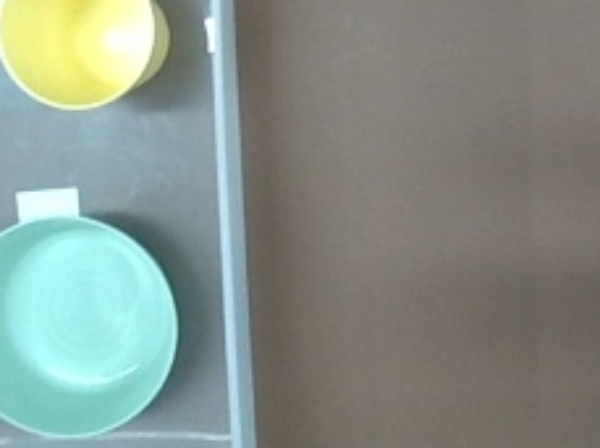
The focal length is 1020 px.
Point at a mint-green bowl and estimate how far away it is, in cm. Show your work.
Location: (64, 320)
Edge pixels: (64, 218), (64, 436)
Size in the image = 436 − 218 = 218 px
True size ≈ 12.0 cm
Distance = focal length × true size / size in the image = 1020 × 12.0 / 218 = 56.1 cm
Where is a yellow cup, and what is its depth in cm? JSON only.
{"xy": [77, 27], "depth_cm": 56.7}
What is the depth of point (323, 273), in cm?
58.0
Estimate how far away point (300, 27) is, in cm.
57.1
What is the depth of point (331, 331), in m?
0.58
